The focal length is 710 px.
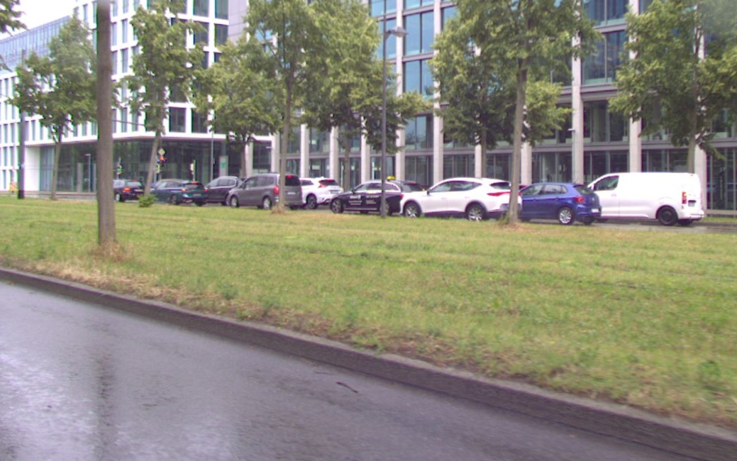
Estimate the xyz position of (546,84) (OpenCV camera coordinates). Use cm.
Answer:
(464, -367, 1784)

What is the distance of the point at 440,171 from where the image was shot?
166ft

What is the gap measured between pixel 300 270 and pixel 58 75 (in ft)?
108

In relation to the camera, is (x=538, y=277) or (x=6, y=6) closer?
(x=538, y=277)

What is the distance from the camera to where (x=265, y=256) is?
12562 mm

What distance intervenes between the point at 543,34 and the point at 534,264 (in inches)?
352

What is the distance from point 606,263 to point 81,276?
7.70m

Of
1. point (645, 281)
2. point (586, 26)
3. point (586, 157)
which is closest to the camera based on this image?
point (645, 281)

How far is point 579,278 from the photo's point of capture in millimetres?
9634

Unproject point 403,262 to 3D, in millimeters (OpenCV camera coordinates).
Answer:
(615, 506, 11841)

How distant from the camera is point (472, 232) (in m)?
19.4

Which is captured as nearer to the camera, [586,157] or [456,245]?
[456,245]

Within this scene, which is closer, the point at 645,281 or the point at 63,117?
the point at 645,281

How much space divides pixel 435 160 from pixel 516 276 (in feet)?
135

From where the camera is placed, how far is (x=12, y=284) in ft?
32.6

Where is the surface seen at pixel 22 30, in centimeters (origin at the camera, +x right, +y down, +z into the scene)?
(-832, -470, 1729)

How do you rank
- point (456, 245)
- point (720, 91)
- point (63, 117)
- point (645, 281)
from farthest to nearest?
point (63, 117) → point (720, 91) → point (456, 245) → point (645, 281)

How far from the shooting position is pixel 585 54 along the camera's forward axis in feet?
61.1

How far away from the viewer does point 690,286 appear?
8541mm

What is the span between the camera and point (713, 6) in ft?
81.7

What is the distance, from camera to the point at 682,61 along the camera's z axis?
27759mm

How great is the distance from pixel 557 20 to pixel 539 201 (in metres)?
5.73

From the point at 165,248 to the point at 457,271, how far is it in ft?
22.7
